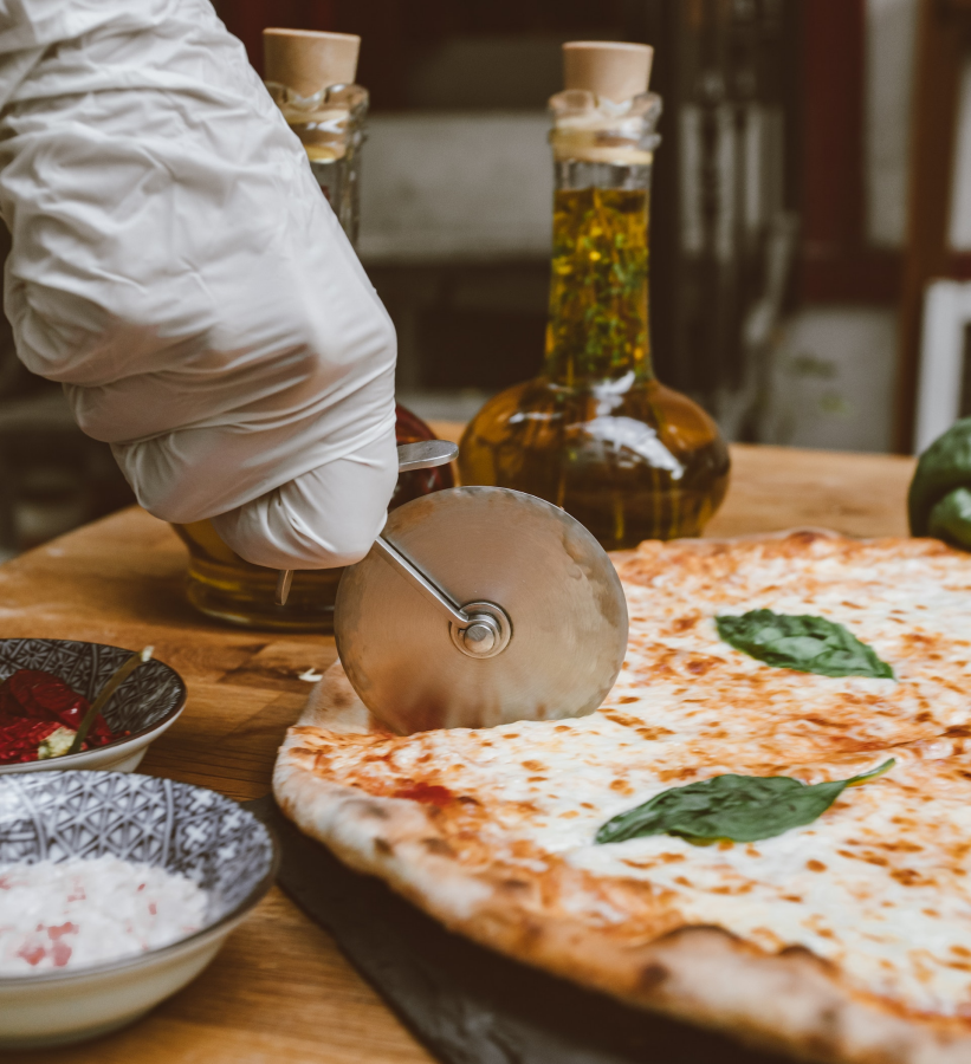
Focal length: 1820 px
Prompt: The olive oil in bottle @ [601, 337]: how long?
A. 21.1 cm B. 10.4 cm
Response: A

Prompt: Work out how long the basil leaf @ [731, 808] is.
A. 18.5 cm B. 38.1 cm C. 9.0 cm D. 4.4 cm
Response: C

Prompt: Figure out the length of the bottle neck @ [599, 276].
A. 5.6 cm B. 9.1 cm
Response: B

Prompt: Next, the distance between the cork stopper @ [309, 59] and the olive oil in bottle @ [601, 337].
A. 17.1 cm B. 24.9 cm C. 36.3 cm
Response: A

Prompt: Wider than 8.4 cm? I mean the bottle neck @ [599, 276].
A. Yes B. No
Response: B

